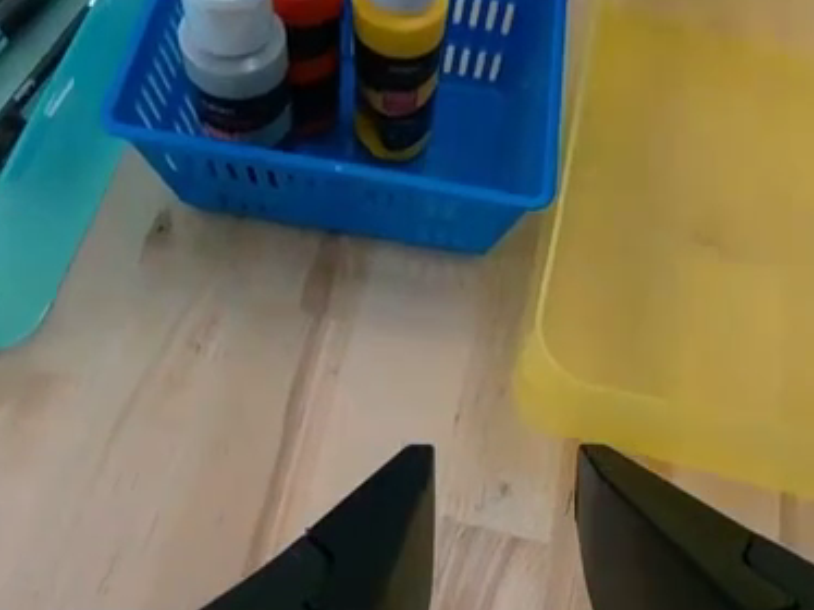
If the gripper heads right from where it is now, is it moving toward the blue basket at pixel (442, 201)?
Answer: No
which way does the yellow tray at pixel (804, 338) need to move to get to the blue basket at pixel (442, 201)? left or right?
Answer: Left
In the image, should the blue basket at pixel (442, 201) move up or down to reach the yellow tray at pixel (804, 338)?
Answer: Down
